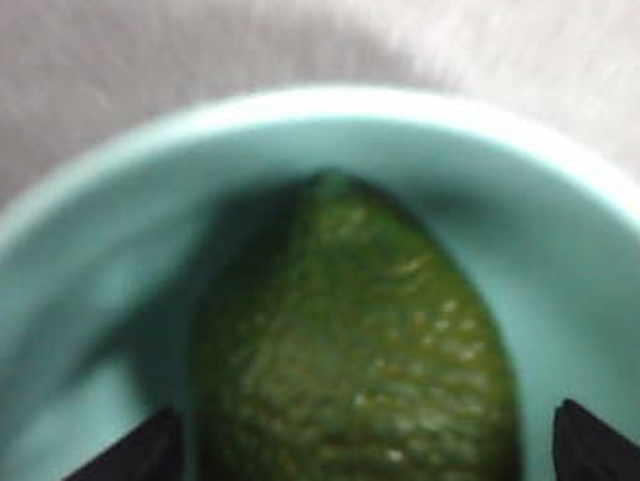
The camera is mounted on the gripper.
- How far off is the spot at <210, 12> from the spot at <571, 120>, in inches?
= 2.9
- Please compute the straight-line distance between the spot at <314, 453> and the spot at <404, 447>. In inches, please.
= 0.4
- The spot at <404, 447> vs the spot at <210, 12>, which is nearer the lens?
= spot at <404, 447>
